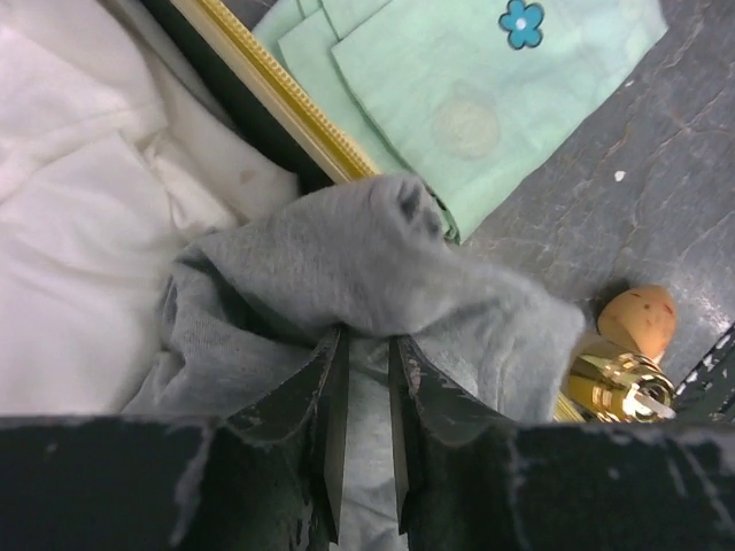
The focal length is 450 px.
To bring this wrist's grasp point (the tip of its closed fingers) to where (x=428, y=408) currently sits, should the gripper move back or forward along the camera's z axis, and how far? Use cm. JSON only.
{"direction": "back", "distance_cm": 6.9}

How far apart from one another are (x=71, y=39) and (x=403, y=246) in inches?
5.01

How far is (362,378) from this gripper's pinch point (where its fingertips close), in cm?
2.5

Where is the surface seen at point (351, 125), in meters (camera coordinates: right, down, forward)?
(-0.011, -0.075, 0.225)

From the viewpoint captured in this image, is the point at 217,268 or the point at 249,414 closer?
the point at 249,414

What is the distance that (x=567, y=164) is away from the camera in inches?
10.68

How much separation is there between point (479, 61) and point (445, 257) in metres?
0.158

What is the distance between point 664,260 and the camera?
29.9 centimetres

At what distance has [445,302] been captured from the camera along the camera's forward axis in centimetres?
12.8

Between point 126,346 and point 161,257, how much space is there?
3.3 centimetres

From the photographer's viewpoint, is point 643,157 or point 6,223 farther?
point 643,157

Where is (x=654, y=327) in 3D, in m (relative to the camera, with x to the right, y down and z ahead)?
(0.163, 0.031, 0.259)

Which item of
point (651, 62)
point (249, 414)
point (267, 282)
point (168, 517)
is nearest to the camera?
point (168, 517)

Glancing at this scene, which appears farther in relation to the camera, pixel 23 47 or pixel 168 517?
pixel 23 47

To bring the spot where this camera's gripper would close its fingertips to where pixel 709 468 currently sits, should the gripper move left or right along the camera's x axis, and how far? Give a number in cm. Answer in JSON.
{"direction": "right", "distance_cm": 2.6}

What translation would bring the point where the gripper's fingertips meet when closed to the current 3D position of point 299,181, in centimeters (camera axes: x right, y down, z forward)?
(-2.6, -5.4, 1.8)

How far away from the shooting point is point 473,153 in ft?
0.759

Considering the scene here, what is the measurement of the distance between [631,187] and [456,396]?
259mm

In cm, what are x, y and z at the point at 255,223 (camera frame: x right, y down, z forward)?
(-4.0, -1.7, 15.2)

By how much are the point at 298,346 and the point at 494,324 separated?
67mm

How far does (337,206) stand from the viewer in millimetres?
127

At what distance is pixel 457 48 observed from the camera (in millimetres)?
231

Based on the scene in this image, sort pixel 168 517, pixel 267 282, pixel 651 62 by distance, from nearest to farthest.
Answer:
pixel 168 517 → pixel 267 282 → pixel 651 62

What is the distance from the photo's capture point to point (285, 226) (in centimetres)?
14.1

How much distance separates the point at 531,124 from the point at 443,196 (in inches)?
2.51

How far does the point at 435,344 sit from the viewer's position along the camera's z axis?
0.140m

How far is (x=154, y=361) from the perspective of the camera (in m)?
0.162
